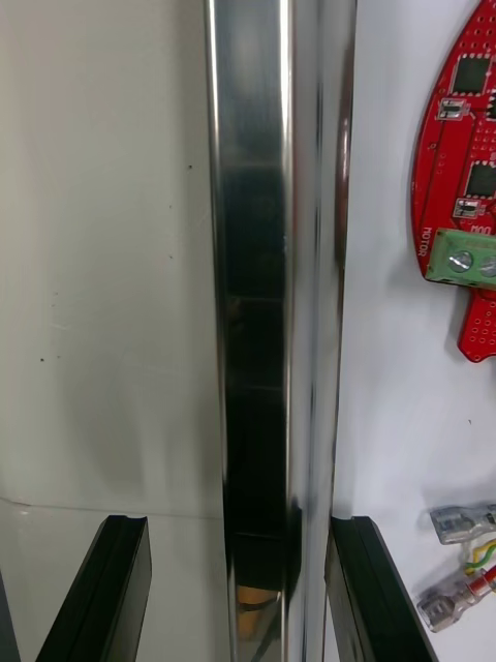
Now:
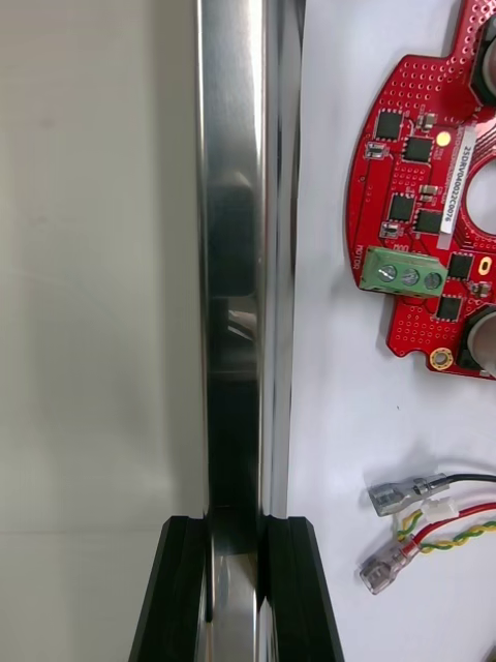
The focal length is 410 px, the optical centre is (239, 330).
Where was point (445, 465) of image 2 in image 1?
out of view
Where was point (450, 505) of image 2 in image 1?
out of view
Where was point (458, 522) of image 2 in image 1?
out of view
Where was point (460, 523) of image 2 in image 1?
out of view
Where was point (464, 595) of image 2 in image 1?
out of view
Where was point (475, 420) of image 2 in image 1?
out of view
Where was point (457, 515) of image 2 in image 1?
out of view
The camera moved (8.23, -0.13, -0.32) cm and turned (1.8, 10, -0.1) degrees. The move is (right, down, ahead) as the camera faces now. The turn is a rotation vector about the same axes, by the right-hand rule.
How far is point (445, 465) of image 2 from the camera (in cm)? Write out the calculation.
Match in image 1: out of view, so can't triangulate
Depth by eye ≈ 21.2 cm
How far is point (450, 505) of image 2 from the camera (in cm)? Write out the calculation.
Match in image 1: out of view, so can't triangulate
Depth by eye ≈ 20.2 cm
